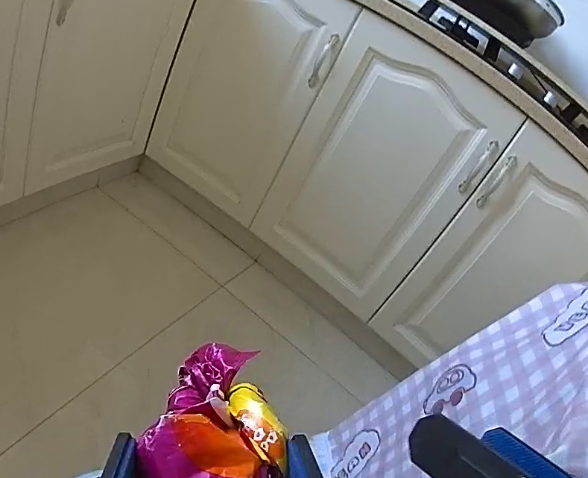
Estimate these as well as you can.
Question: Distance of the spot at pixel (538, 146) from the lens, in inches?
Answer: The camera is 33.3 inches from the spot at pixel (538, 146).

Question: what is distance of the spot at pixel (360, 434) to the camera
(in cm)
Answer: About 47.9 centimeters.

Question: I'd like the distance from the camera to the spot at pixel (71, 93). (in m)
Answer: The depth is 0.920 meters.

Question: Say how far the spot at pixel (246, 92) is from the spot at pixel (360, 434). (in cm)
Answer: It's about 88.5 centimeters.

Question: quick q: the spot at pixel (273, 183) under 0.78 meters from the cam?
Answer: No

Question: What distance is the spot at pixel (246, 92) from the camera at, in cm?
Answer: 111.9 centimeters or so.

